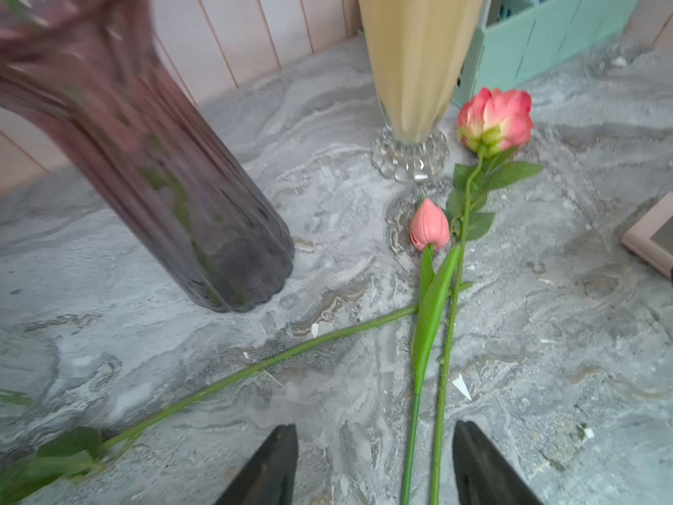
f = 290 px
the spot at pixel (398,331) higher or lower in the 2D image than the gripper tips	higher
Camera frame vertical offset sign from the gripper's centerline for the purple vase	up
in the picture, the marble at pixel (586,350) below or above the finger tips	above
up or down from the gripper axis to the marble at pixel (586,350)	down
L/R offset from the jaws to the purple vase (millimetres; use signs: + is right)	-109
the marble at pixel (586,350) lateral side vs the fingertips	right
